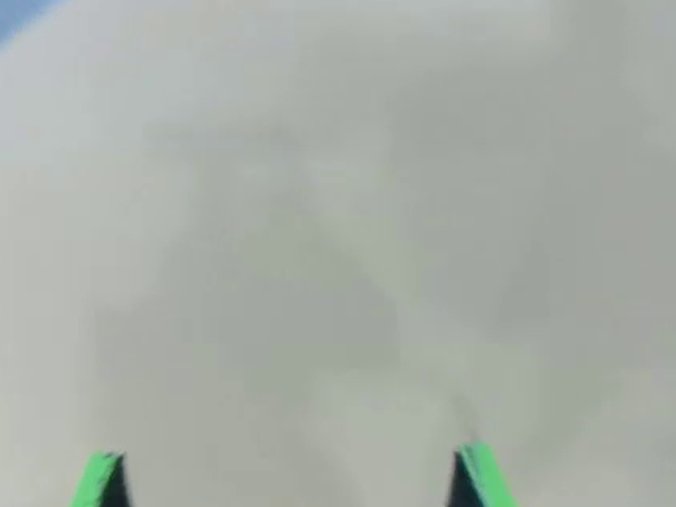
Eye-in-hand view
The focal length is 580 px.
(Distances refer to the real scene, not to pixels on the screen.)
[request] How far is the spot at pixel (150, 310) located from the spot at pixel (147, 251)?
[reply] 0.034m.
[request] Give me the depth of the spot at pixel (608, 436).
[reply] 0.291m.
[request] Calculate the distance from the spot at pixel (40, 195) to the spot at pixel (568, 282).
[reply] 0.315m.
